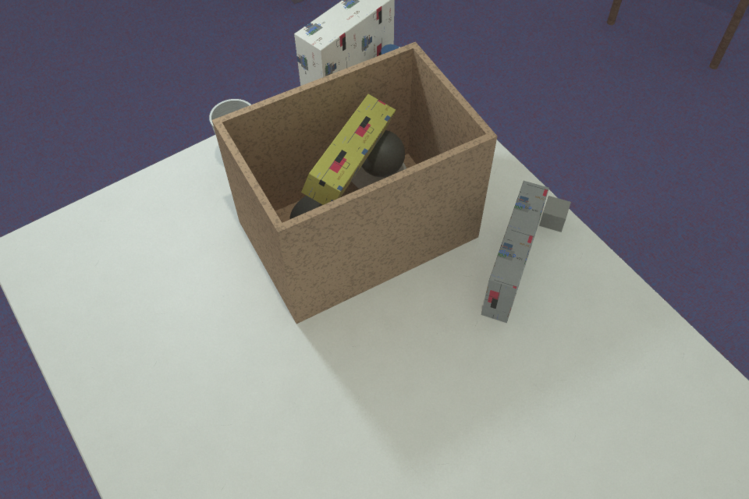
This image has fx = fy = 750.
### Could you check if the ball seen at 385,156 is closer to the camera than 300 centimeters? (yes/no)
yes

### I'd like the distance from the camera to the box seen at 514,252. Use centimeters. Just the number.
98.4

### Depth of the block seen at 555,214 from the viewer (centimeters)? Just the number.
109.2

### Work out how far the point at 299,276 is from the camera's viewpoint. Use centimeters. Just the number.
94.4

